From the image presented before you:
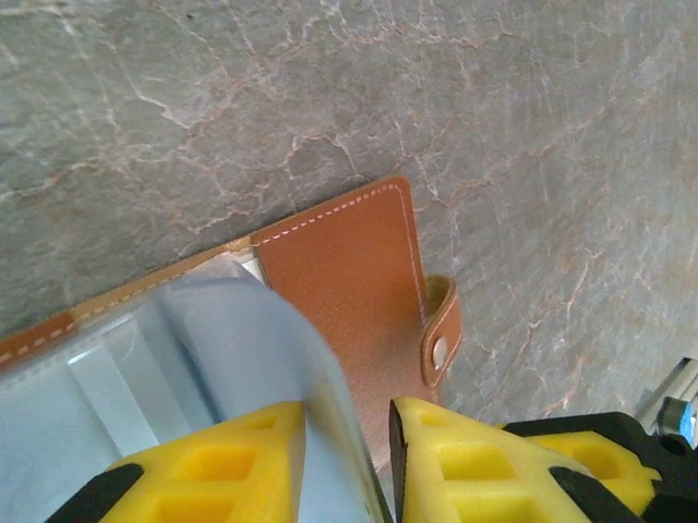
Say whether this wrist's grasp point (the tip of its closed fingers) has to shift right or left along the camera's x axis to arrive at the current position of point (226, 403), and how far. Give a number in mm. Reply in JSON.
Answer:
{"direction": "left", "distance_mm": 32}

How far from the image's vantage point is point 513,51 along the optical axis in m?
0.184

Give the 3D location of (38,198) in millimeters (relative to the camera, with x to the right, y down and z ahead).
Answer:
(-61, -13, 85)

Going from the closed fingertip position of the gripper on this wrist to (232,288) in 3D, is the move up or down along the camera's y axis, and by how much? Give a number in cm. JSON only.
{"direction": "up", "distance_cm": 2.8}

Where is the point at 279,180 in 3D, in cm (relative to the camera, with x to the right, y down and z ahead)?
(-1.8, -2.3, 12.0)

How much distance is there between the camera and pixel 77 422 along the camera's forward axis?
0.297ft

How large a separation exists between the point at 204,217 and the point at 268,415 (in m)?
0.052

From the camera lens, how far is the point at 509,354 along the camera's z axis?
217 millimetres

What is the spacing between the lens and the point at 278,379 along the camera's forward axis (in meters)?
0.119

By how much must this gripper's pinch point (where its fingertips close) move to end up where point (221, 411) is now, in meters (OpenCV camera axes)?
(-0.033, 0.004, 0.018)

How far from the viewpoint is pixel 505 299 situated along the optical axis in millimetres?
207

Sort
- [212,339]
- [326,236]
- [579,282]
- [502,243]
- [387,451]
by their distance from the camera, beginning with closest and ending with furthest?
1. [212,339]
2. [326,236]
3. [387,451]
4. [502,243]
5. [579,282]

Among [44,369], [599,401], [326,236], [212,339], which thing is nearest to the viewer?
[44,369]

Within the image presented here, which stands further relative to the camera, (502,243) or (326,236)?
(502,243)

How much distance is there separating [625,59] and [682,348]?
1.150 feet

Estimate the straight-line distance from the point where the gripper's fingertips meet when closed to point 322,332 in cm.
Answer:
4.1

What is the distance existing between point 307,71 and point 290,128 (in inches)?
0.67

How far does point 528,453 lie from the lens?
66 millimetres

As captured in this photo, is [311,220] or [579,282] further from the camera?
[579,282]

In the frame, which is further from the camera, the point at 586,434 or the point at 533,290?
the point at 533,290

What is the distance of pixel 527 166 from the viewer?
204mm

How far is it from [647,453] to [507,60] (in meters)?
0.155

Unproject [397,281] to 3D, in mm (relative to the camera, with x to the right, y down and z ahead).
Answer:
(19, 7, 151)

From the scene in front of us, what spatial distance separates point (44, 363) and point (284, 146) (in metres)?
0.076

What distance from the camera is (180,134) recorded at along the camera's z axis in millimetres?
101

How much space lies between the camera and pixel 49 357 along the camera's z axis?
87 mm

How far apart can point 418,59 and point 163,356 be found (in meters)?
0.125
